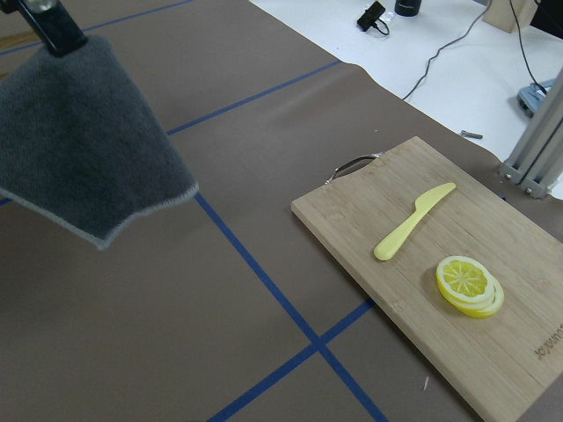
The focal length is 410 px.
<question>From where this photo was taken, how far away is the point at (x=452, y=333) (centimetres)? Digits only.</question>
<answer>42.0</answer>
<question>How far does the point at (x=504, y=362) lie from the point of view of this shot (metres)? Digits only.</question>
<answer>0.401</answer>
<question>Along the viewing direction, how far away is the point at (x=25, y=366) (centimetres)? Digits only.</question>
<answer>40.6</answer>
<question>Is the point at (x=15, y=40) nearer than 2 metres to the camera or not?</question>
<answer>yes</answer>
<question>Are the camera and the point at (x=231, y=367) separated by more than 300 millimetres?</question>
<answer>yes</answer>
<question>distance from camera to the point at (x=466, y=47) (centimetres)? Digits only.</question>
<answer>104.3</answer>
